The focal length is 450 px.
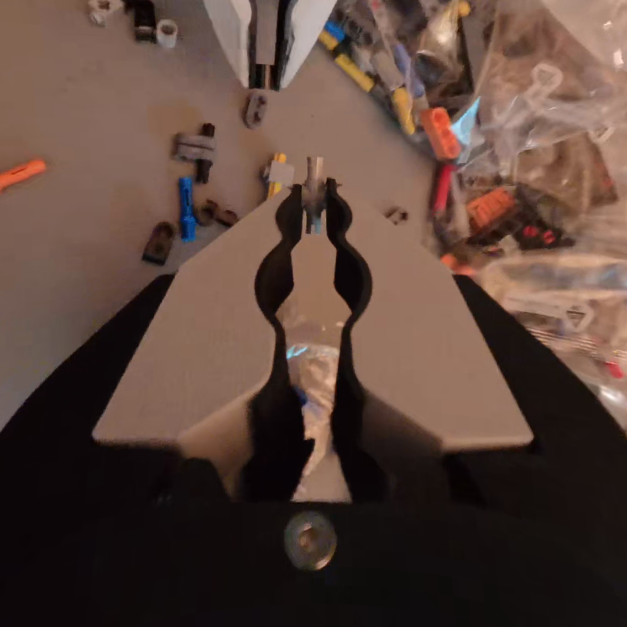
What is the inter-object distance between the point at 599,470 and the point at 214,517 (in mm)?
51

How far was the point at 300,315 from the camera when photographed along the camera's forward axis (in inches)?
7.16

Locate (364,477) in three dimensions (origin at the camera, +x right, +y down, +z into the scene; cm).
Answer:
(2.0, 6.0, 18.4)

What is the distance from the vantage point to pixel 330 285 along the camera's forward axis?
18.6 cm

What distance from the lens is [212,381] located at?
0.075 meters

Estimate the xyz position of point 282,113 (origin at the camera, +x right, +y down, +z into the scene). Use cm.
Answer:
(-1.3, -8.6, 17.8)

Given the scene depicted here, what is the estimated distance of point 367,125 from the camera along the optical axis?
0.630 ft

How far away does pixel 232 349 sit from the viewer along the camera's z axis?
0.261 feet

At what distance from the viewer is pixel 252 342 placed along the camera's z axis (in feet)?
0.265

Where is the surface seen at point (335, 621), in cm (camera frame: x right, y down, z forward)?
(0.2, 2.9, 5.0)

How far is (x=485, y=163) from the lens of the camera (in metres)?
0.191

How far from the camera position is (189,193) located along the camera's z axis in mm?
161

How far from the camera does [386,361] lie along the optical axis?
0.256 ft
